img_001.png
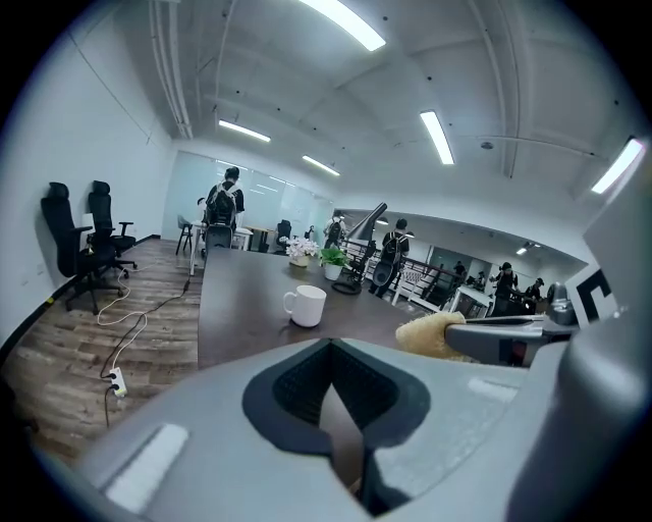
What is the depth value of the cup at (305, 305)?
0.38 m.

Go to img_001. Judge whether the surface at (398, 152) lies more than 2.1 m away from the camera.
Yes.

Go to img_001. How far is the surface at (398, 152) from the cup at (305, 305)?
4.39 m.

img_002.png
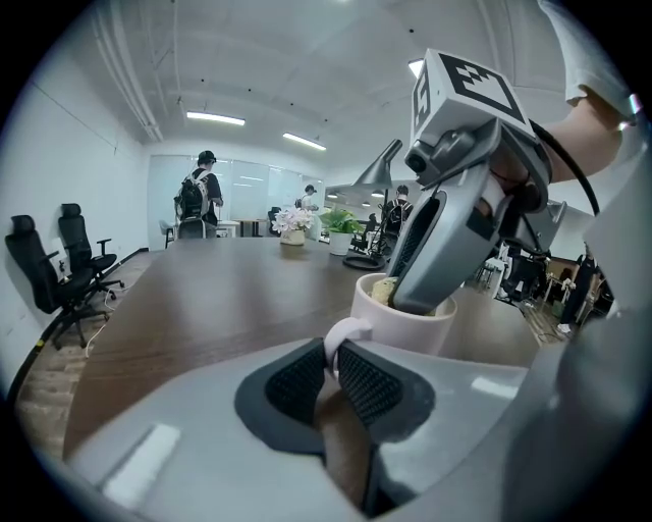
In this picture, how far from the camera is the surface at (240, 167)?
3.25 m.

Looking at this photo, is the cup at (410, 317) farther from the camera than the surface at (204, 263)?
No.

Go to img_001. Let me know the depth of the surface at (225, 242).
1.65 m.

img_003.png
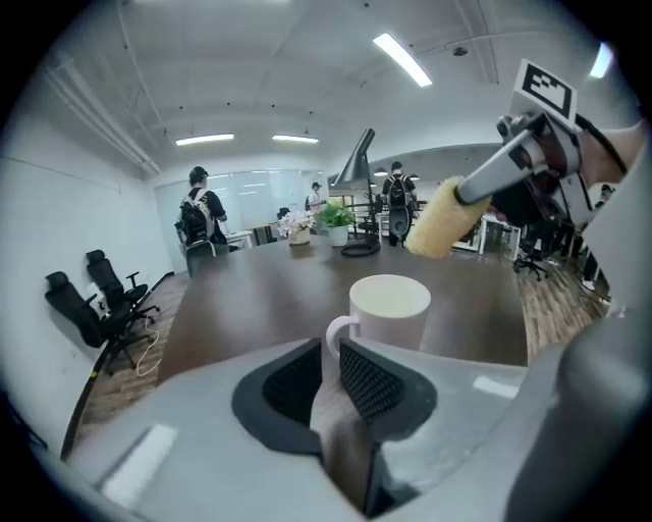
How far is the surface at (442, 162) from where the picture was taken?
2.69 m.

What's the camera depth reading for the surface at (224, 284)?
0.42 m.

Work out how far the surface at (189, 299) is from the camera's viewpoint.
0.34 m.

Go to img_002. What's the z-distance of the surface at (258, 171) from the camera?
3.53 m.

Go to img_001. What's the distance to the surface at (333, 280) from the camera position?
0.92 m.

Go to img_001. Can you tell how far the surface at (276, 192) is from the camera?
4.12 m.

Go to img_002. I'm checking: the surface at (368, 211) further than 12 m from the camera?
No.

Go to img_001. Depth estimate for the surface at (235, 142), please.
3.06 m.

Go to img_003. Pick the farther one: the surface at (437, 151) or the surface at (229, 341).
The surface at (437, 151).

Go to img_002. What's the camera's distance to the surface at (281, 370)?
0.06 m.

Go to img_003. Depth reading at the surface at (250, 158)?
3.40 m.

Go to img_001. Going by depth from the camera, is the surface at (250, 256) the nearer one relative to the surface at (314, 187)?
Yes.

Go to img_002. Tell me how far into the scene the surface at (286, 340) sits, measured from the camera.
0.17 m.

